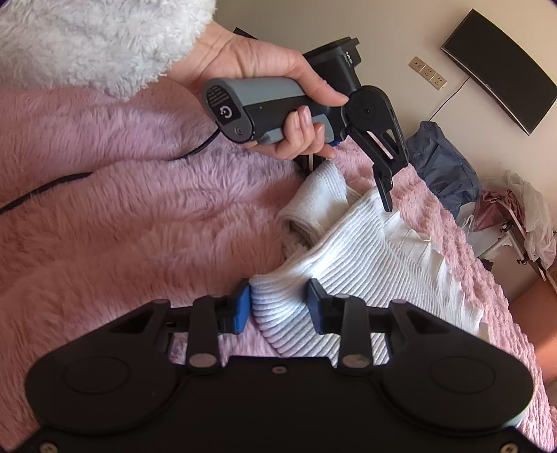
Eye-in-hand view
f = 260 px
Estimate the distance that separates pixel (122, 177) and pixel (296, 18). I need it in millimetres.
2158 millimetres
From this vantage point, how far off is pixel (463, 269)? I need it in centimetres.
41.7 centimetres
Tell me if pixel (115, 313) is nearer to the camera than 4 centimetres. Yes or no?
no
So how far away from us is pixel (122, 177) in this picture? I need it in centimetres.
14.6 centimetres
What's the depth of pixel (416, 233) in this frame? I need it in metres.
0.356 metres
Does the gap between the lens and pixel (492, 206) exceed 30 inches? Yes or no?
yes
